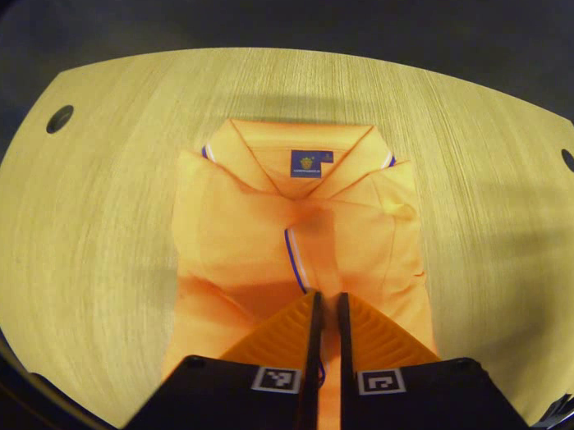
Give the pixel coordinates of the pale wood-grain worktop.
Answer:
(85,217)

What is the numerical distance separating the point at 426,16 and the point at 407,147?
0.196 meters

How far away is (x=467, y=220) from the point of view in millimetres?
228

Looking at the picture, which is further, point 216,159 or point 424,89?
point 424,89

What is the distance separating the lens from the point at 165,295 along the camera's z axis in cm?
20.8

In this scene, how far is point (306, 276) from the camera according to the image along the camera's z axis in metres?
0.179

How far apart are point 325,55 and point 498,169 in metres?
0.302

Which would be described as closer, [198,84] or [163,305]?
[163,305]

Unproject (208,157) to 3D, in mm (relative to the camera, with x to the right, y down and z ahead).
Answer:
(-77, -60, 237)

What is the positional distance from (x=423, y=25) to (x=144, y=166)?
1.236 ft

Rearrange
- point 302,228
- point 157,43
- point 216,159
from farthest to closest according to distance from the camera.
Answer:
1. point 157,43
2. point 216,159
3. point 302,228

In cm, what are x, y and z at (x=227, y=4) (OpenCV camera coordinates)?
(-9.6, -30.0, 22.8)

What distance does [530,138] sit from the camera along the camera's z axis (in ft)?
0.893

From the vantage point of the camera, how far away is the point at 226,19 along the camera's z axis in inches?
10.06

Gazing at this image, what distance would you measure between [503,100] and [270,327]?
1.651 ft

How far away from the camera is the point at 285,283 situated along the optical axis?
19.1cm

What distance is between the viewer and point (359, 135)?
0.246 meters

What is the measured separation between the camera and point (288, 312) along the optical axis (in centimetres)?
13.6
